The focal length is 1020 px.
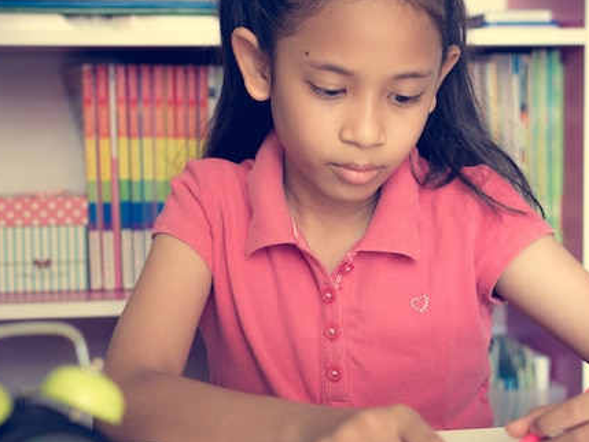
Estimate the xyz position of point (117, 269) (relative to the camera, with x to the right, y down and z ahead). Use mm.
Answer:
(-279, 77, 1612)

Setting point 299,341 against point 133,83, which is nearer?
point 299,341

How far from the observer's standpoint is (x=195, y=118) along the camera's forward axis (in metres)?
1.62

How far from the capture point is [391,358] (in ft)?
3.50

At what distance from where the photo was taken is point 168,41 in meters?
1.45

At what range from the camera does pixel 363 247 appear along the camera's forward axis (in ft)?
3.43

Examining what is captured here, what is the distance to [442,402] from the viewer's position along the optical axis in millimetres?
1090

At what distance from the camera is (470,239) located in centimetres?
107

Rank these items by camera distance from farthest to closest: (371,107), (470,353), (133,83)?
1. (133,83)
2. (470,353)
3. (371,107)

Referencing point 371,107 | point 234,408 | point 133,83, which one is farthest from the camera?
point 133,83

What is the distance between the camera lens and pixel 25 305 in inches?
58.8

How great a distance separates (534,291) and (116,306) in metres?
0.71

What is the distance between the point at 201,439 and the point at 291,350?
0.36 metres

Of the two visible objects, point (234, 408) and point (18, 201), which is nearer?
point (234, 408)

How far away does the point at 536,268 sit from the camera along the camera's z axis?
103 cm

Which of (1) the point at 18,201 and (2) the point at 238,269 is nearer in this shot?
(2) the point at 238,269

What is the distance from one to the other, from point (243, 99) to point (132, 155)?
0.46 metres

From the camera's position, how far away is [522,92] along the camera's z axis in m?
1.62

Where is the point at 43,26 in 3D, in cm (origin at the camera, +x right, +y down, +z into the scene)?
(-36, -28, 148)

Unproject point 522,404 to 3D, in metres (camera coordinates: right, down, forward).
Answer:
(0.38, 0.30, 1.68)

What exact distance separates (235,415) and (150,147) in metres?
0.94

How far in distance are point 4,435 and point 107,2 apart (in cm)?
117

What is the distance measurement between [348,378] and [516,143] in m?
0.70
